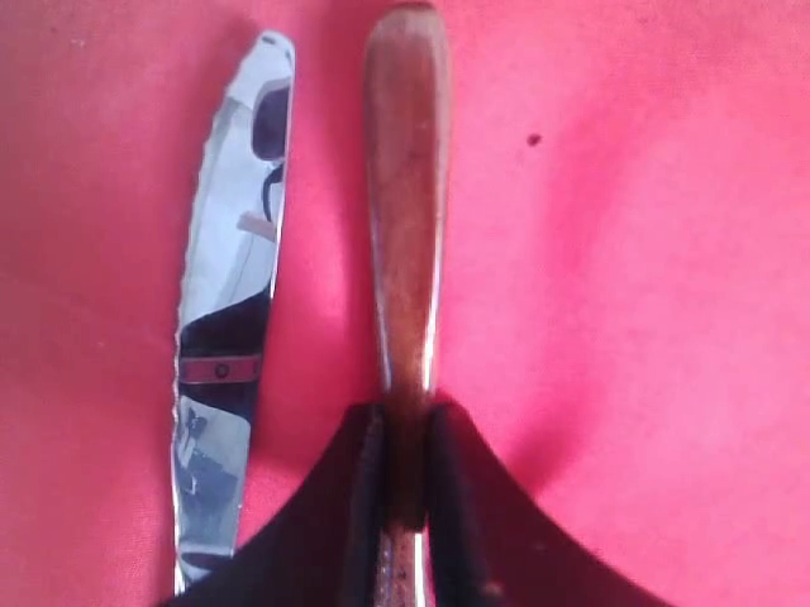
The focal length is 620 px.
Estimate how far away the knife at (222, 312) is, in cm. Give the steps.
Actual size ≈ 1.6 cm
Edges: (178, 307), (269, 319)
Apparent size = √((269 - 178)² + (319 - 307)²) = 92 px
Depth = focal length × actual size / apparent size = 620 × 1.6 / 92 = 10.8 cm
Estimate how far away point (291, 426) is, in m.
0.117
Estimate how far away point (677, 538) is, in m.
0.122
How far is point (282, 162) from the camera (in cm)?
10.6
